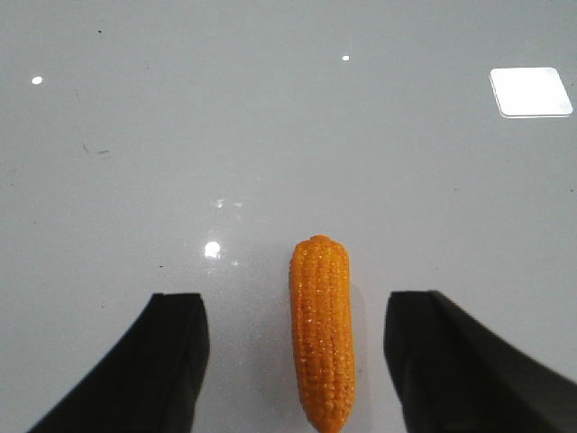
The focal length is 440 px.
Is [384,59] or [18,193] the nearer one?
[18,193]

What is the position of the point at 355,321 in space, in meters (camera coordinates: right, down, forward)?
(0.054, 0.090, 0.345)

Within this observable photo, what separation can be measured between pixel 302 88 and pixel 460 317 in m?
0.439

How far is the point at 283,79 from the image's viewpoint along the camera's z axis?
517 mm

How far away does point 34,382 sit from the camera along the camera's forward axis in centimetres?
33.4

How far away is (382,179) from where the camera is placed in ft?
1.385

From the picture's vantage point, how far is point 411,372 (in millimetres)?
90

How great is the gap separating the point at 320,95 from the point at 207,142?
0.137 m

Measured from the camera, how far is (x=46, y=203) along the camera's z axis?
43.5 cm

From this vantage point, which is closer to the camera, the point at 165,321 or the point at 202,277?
the point at 165,321

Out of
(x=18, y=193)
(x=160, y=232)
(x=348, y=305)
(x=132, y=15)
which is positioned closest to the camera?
(x=348, y=305)

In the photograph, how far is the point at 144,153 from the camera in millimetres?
464

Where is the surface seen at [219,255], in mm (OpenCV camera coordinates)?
(-58, 43, 387)

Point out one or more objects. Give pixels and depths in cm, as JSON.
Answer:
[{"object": "corn", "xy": [322, 329], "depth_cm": 30.0}]

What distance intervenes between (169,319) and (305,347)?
0.215 metres

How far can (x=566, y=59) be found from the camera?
0.499 meters

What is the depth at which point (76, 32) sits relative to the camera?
60.5cm

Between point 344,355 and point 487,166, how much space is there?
0.239 meters
